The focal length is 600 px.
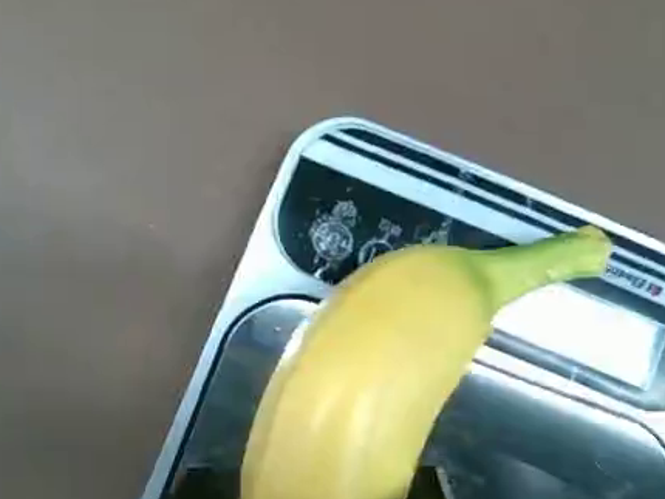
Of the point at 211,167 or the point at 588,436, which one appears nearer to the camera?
the point at 588,436

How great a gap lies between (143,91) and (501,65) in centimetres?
12.2

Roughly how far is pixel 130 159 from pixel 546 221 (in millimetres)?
134

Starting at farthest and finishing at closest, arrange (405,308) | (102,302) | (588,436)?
1. (102,302)
2. (588,436)
3. (405,308)

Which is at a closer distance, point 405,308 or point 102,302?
point 405,308

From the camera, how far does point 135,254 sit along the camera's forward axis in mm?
196

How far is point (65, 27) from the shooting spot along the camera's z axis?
205 mm

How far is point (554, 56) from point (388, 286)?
120 millimetres

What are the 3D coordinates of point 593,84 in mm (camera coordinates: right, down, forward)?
(91, -58, 209)

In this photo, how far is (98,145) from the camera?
0.656 feet

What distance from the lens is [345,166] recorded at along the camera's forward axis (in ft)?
0.590

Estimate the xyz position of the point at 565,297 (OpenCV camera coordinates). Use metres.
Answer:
(0.070, 0.014, 0.177)

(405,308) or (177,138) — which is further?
(177,138)

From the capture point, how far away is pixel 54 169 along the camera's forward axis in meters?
0.199

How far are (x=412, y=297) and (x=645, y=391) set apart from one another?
0.090 m

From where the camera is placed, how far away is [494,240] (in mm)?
176

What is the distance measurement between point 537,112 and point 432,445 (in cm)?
11.9

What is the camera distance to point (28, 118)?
201 millimetres

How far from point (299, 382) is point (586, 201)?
0.126 metres

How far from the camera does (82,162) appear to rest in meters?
0.199

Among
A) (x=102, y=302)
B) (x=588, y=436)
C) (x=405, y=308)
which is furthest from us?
(x=102, y=302)

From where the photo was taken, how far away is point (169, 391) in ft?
0.624

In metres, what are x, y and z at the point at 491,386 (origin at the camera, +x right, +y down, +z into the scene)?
(0.046, 0.040, 0.172)
